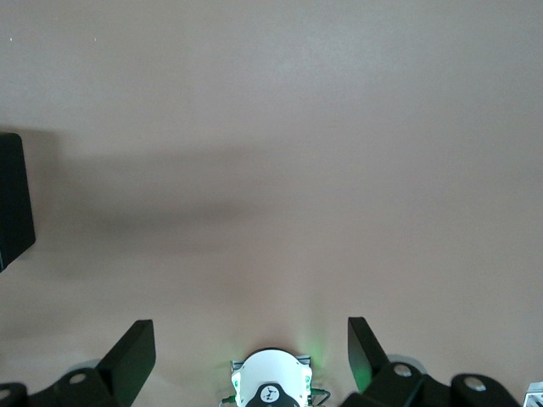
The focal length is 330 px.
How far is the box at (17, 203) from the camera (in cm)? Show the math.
Actual span ~ 22.3 cm
Opposite edges: (17, 134), (17, 257)
Span in the image = 257 - 134 = 123 px
Distance from the camera = focal length * actual span / span in the image = 330 * 22.3 / 123 = 59.8 cm
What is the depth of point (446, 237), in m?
0.67
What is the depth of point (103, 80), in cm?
56.5
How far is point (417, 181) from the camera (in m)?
0.63
